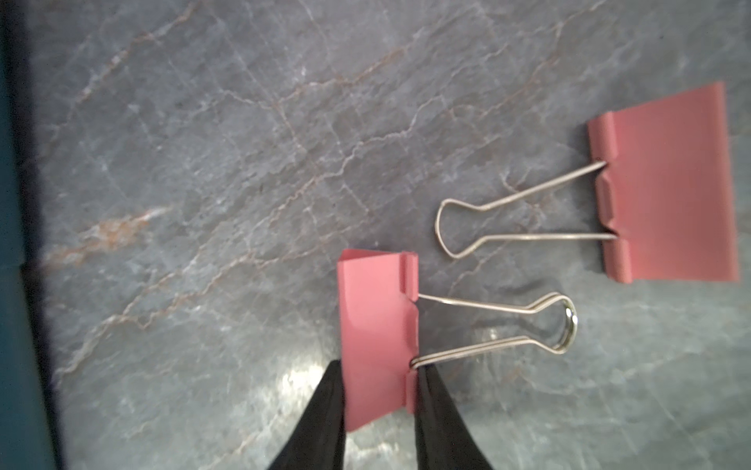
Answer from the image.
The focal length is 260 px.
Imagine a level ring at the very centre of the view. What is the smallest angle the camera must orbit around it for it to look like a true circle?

8°

